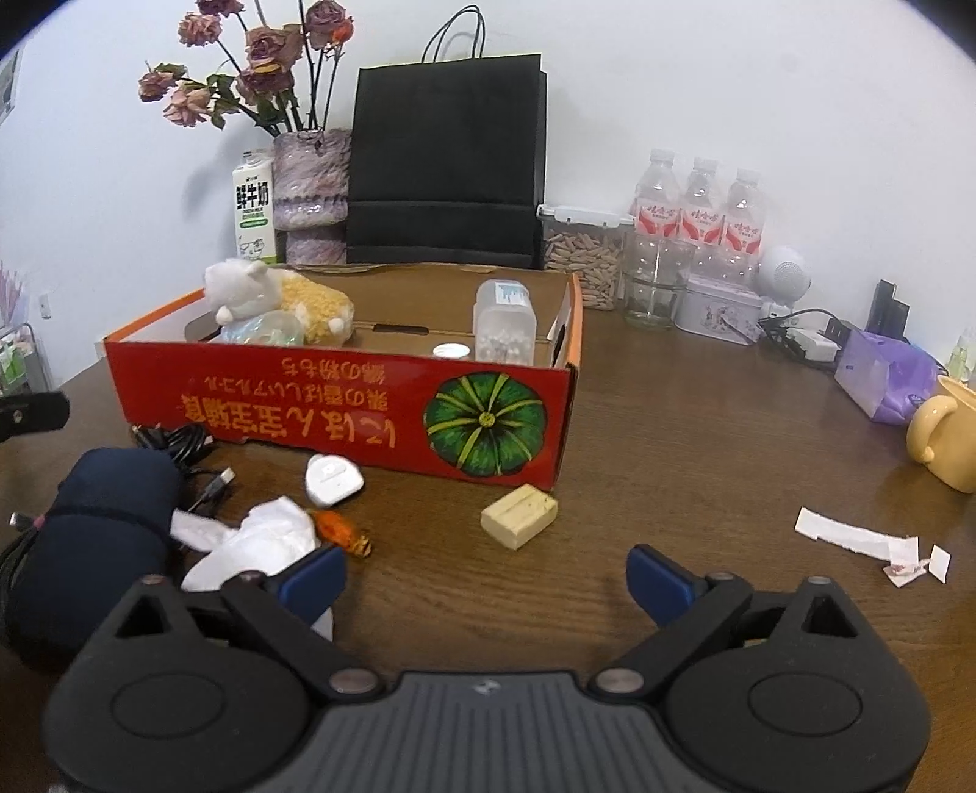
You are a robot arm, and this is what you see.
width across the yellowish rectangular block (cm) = 3.3
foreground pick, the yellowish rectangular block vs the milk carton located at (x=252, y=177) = yellowish rectangular block
